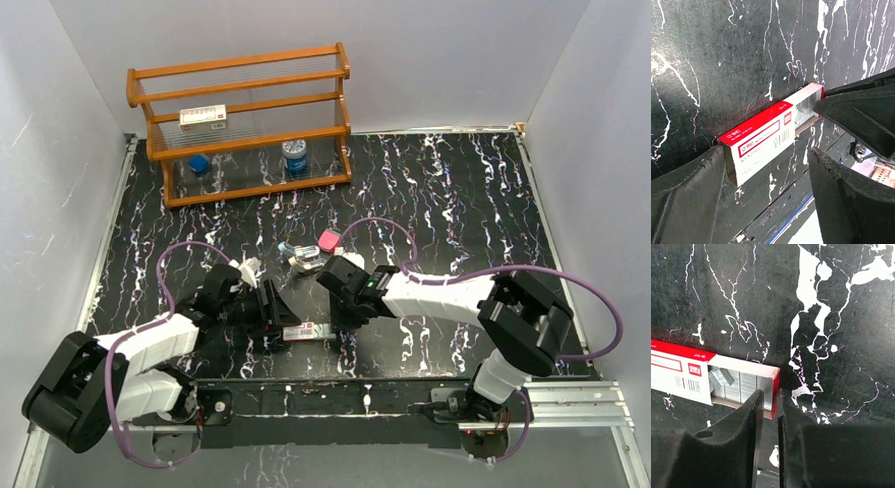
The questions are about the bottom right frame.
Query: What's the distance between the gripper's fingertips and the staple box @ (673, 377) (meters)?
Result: 0.07 meters
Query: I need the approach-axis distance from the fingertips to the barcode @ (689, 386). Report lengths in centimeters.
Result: 1 centimeter
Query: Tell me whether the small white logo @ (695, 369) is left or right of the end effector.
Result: Left
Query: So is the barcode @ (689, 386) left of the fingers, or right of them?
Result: Left
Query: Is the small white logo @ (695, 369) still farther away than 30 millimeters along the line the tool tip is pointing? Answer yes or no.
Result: No
